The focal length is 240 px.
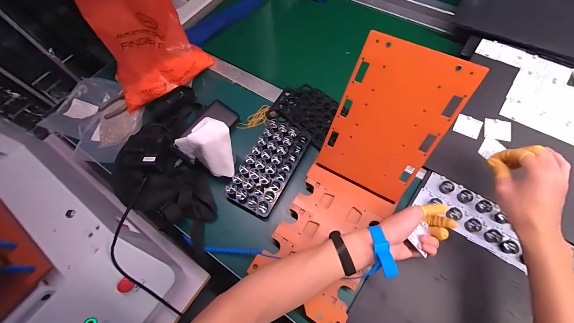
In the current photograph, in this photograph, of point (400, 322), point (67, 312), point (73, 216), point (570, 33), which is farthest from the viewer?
point (570, 33)

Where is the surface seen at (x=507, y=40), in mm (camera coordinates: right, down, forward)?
(530, -290, 581)

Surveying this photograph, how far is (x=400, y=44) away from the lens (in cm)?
33.9

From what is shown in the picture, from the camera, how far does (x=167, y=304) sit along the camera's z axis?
0.539m

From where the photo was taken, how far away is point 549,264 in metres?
0.313

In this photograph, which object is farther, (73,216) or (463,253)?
(73,216)

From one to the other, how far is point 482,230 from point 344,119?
316 millimetres

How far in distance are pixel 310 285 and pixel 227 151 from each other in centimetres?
26.0

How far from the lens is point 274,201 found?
46.6 cm

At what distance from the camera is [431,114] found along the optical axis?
0.354m

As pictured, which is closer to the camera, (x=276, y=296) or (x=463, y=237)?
(x=276, y=296)

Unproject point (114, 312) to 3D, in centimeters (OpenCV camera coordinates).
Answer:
(-33.7, 29.5, 47.2)

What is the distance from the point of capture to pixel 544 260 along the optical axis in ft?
1.041

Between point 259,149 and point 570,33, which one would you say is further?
point 570,33

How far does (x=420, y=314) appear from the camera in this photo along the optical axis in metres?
0.388

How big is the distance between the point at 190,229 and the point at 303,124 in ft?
1.028

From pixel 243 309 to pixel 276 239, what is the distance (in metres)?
0.120

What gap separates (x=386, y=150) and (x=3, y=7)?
1287mm

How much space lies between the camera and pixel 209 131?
409 mm

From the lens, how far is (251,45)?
1.199 m

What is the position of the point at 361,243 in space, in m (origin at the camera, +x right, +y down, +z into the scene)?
(0.111, 0.123, 0.363)

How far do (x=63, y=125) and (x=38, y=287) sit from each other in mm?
323

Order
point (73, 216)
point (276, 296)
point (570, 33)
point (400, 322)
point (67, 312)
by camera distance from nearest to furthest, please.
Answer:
point (276, 296), point (400, 322), point (67, 312), point (73, 216), point (570, 33)
